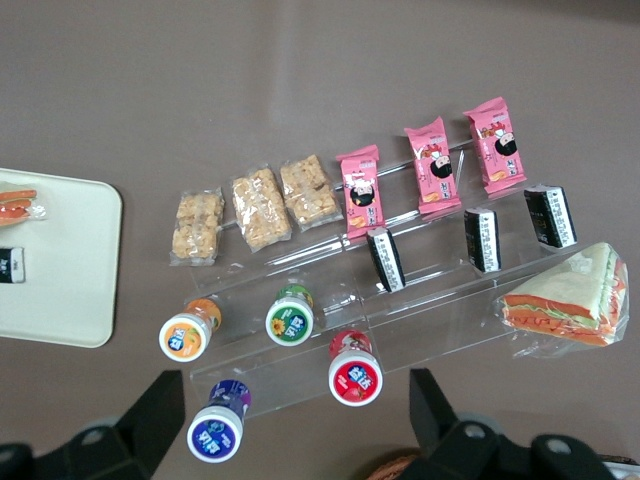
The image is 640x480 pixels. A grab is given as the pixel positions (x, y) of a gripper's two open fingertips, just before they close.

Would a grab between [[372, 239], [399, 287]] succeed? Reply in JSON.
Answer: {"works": false, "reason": "finger_hits_object"}

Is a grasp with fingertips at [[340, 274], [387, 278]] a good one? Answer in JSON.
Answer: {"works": false, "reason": "finger_hits_object"}

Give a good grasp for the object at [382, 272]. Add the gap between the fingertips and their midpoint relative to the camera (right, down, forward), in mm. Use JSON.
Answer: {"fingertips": [[365, 263], [403, 251]], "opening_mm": 50, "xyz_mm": [76, 22, 493]}

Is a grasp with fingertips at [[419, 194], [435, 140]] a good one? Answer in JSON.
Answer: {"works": false, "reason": "too_narrow"}

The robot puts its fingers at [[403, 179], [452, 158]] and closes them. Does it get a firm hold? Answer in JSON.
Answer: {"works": true}

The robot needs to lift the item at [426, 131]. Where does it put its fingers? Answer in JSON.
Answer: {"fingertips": [[399, 177], [457, 165]]}

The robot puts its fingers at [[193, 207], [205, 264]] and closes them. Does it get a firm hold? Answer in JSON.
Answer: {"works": false, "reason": "slips"}

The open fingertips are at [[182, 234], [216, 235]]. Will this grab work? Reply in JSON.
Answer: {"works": false, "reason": "too_narrow"}

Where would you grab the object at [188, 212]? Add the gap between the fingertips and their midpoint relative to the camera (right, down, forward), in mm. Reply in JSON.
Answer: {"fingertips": [[171, 226], [228, 229]], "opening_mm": 85, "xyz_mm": [-186, -19, 575]}

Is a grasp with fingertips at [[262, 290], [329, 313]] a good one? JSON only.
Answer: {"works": true}

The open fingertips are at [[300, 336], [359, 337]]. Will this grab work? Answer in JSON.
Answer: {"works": false, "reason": "finger_hits_object"}

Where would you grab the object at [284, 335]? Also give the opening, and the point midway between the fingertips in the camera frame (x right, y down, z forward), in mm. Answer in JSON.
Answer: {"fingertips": [[261, 308], [321, 323]], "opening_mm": 75, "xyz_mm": [-41, 93, 477]}

